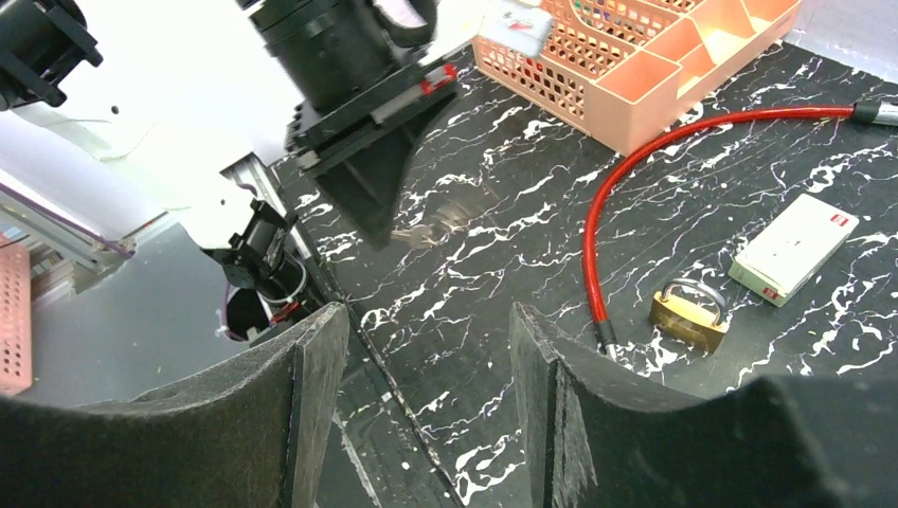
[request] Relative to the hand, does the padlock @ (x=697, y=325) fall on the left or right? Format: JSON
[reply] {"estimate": "right"}
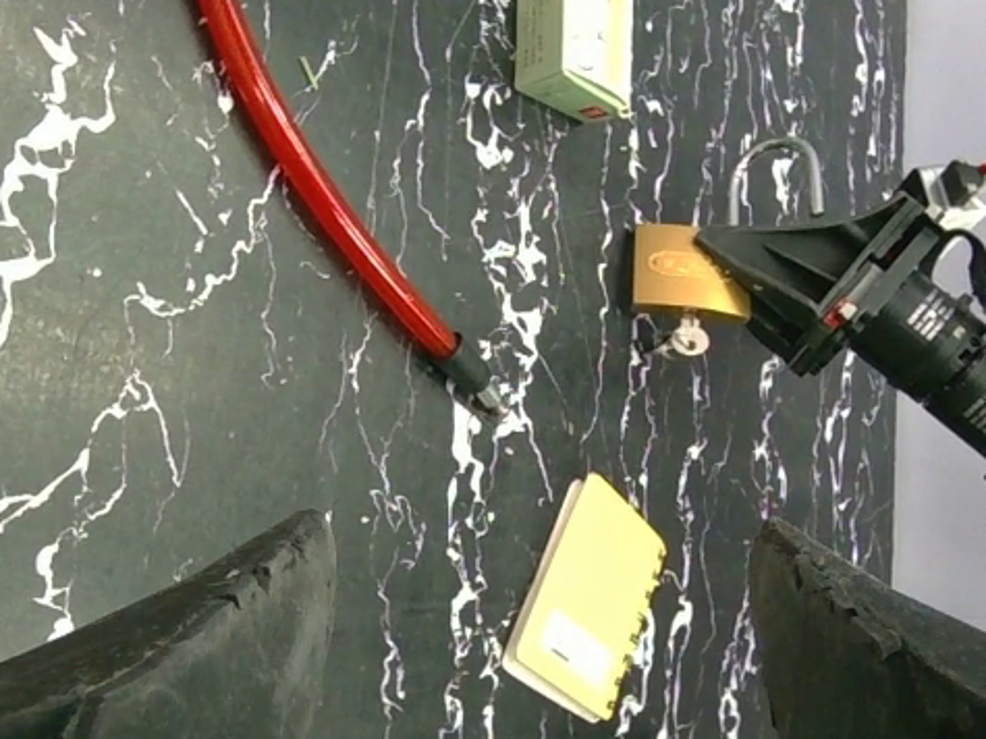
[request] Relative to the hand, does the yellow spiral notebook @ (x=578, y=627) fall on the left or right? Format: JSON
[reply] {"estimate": "right"}
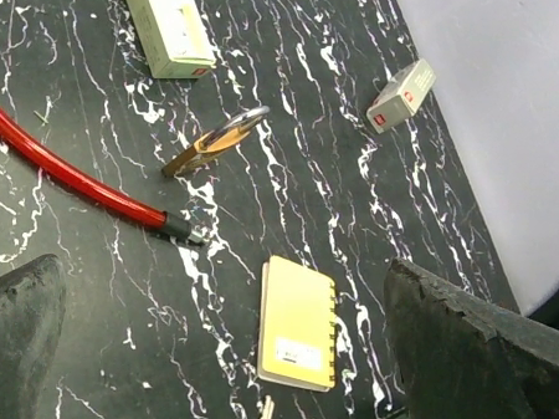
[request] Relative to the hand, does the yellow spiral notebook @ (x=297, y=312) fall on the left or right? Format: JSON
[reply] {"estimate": "right"}
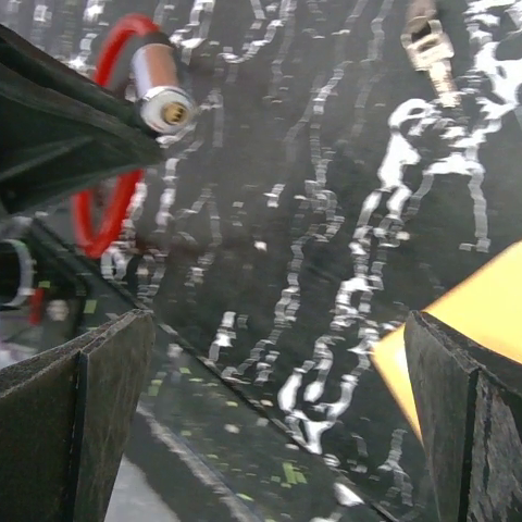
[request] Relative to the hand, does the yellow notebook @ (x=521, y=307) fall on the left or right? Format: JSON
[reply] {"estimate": "right"}
